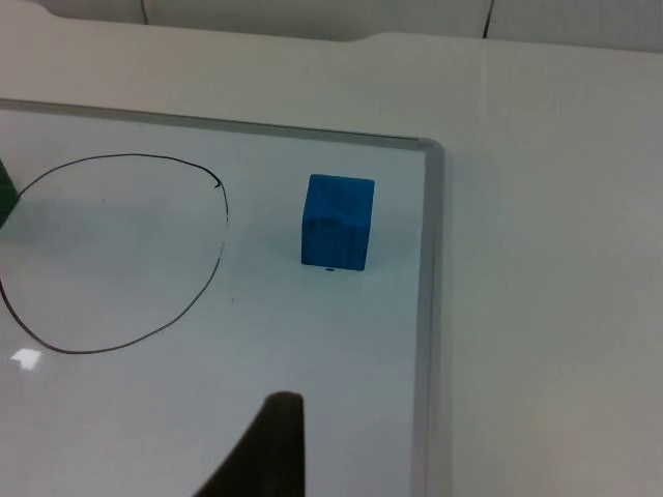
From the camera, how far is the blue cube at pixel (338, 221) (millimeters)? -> 444 mm
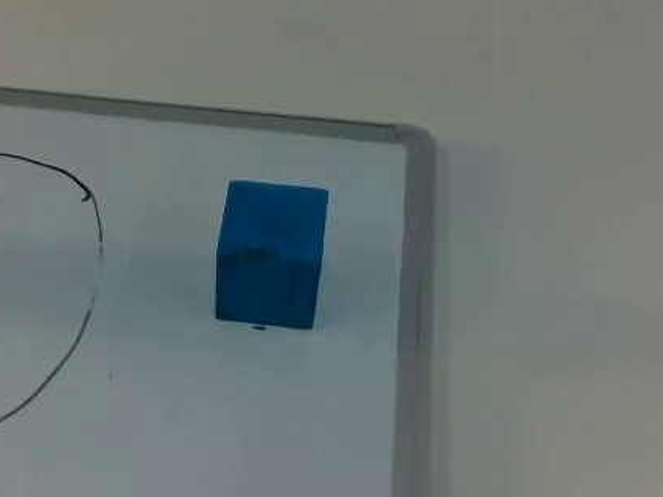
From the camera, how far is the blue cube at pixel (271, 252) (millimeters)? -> 446 mm
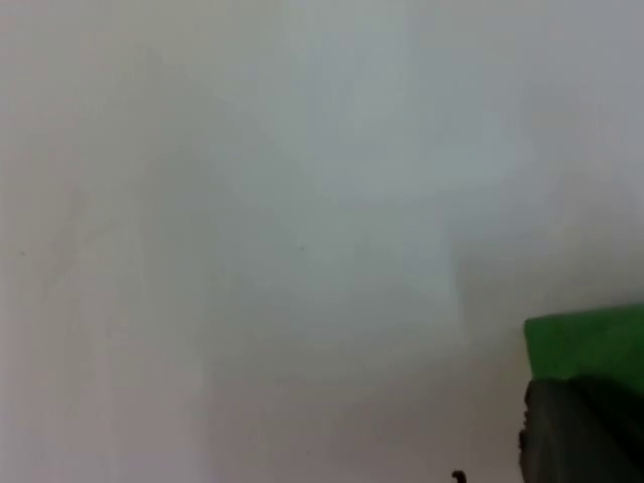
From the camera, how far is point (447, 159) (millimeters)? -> 159 mm
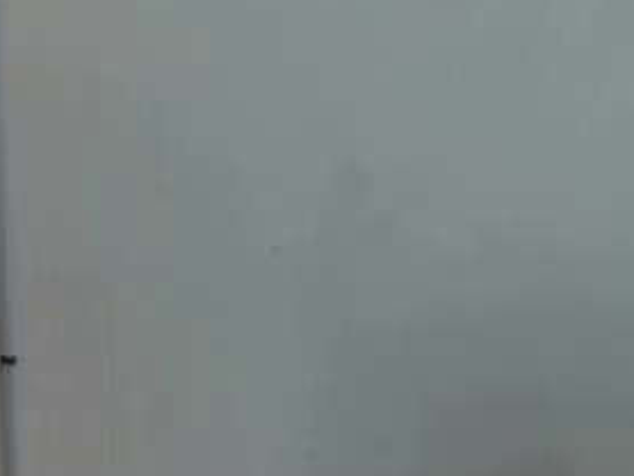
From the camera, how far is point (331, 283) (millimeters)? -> 199 mm
